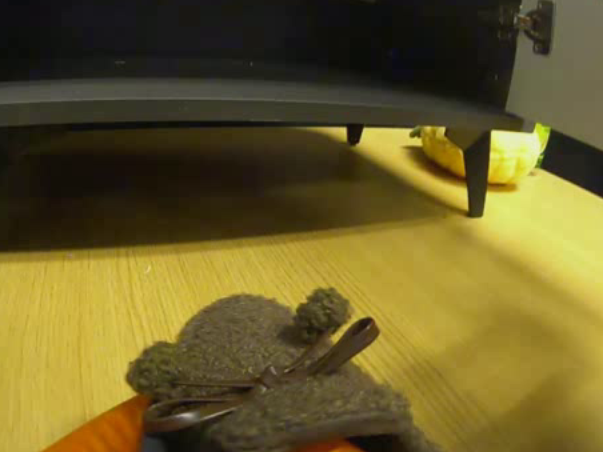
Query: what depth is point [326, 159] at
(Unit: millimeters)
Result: about 537 millimeters
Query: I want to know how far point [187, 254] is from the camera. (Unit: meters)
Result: about 0.30 meters
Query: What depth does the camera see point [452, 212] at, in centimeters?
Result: about 44 centimeters
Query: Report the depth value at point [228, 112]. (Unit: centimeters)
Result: about 25 centimeters
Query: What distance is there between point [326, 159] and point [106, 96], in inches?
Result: about 14 inches
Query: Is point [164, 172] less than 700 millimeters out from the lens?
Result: yes
